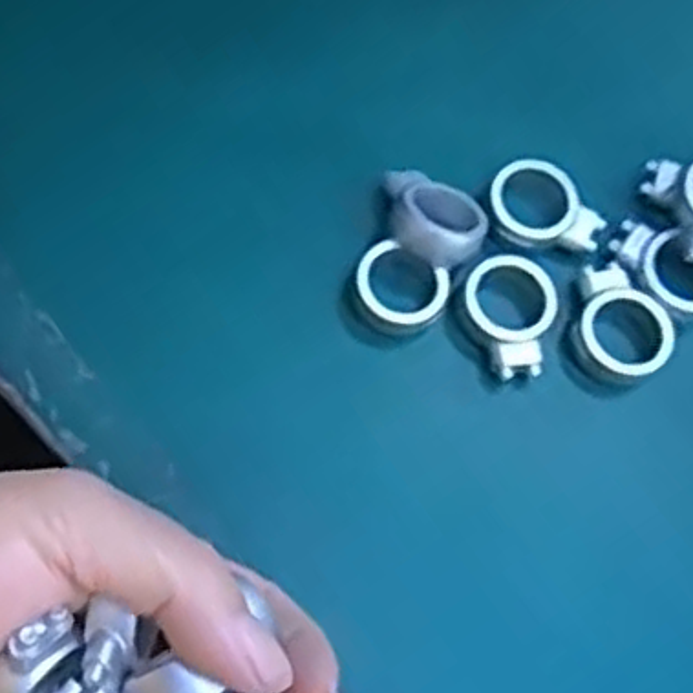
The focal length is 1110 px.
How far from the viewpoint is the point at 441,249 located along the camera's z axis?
1.034 feet

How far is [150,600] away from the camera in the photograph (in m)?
0.219

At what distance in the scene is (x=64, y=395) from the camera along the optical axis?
11.65 inches

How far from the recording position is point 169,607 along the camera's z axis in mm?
218

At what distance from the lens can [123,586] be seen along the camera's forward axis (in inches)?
8.59

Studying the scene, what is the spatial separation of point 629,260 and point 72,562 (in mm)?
187

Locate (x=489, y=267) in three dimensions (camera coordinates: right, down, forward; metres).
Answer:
(0.039, -0.022, 0.317)

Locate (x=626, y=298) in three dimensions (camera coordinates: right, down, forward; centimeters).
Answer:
(7.7, -1.4, 32.2)

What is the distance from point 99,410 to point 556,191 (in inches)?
5.72

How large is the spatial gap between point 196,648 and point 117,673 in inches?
0.91

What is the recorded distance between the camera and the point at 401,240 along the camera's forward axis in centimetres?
31.5

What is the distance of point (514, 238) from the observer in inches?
12.74

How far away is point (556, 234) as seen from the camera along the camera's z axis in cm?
32.6

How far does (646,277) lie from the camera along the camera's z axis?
326mm

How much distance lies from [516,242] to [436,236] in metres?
0.025

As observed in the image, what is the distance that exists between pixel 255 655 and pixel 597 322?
152 millimetres

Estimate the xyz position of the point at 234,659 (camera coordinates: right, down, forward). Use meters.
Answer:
(-0.022, 0.061, 0.219)
